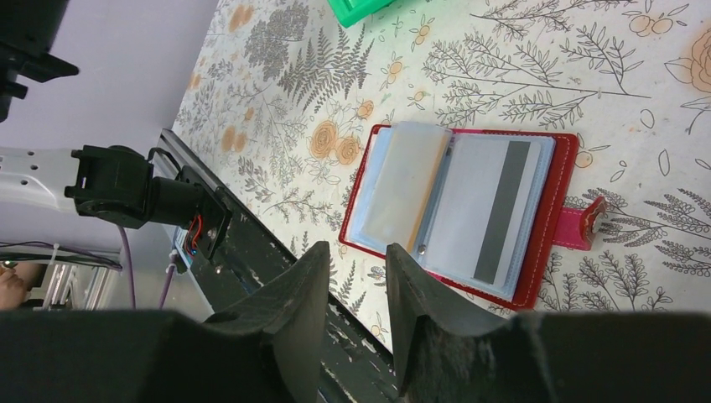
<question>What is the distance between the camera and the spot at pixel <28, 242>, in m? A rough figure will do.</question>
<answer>0.66m</answer>
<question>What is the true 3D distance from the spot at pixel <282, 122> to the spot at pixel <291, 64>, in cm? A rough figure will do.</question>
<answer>8cm</answer>
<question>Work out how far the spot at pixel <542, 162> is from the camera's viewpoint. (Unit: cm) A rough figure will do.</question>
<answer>20cm</answer>
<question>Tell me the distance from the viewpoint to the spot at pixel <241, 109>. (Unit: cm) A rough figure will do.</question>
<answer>50cm</answer>
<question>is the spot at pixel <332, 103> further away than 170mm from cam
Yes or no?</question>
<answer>yes</answer>
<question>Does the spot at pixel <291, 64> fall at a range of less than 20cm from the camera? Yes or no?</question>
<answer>no</answer>
